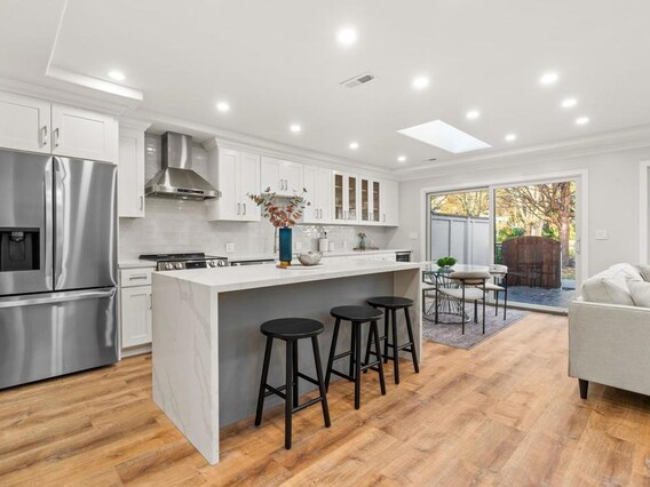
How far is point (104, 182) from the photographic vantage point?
3.14m

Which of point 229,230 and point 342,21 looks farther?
point 229,230

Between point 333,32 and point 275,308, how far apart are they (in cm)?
184

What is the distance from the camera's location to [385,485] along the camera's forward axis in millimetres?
1699

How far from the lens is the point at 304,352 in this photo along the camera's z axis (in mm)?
2668

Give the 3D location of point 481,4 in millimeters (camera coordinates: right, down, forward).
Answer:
(872, -1342, 2053)

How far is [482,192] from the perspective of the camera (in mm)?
6222

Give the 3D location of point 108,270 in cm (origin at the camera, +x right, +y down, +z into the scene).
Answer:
(-195, 24, 316)

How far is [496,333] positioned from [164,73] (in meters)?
4.38

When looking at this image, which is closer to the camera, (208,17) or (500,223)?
(208,17)

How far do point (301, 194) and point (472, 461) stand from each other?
4.12 metres

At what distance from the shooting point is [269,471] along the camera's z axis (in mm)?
1775

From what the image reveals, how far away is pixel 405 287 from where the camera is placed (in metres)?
3.38

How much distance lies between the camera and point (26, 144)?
9.18 feet

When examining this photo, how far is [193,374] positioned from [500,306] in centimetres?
519

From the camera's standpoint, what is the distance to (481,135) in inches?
183

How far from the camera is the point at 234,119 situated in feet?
12.9

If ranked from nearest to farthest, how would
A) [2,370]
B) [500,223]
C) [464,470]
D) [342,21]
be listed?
[464,470] → [342,21] → [2,370] → [500,223]

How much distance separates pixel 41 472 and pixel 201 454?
0.77 meters

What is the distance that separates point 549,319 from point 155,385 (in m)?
5.01

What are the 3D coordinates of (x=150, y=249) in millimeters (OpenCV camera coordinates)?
(-2030, 74, 4112)

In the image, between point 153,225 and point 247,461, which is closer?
point 247,461

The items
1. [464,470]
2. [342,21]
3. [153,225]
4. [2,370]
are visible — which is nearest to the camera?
[464,470]
